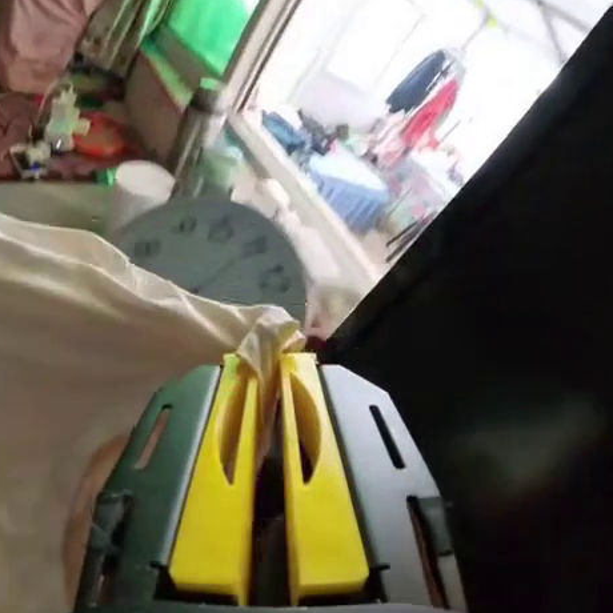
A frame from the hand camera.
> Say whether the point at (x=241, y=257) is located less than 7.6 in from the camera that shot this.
no
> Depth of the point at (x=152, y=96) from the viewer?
44.8 in
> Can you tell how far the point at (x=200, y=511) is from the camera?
2.5 in
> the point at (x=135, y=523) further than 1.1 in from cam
yes
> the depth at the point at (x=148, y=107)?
45.2 in
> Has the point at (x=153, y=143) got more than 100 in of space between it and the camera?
no
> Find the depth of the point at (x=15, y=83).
42.7 in
